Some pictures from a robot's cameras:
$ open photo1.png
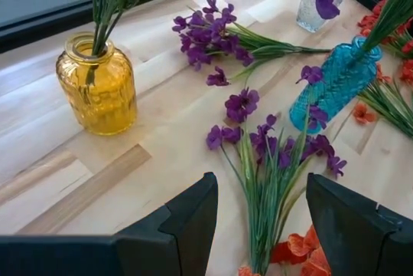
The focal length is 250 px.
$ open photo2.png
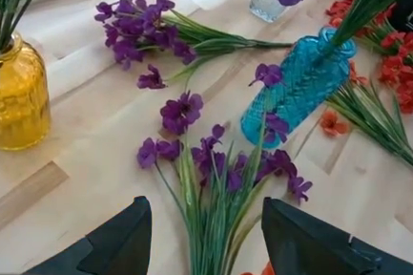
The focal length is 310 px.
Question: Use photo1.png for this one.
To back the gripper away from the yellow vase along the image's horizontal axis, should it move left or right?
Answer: Right

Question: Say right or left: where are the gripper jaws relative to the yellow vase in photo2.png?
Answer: Right

